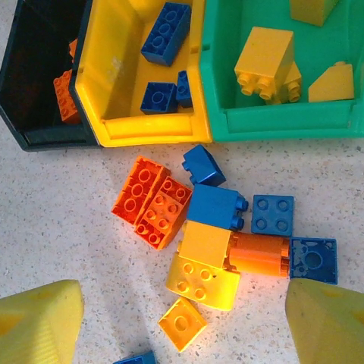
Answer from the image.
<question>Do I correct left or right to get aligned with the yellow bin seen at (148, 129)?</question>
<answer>left</answer>
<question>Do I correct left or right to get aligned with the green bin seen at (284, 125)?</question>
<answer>right</answer>
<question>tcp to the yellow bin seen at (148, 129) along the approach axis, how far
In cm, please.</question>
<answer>20.5</answer>
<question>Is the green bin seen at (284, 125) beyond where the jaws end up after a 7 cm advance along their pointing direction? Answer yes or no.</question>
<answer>Yes</answer>
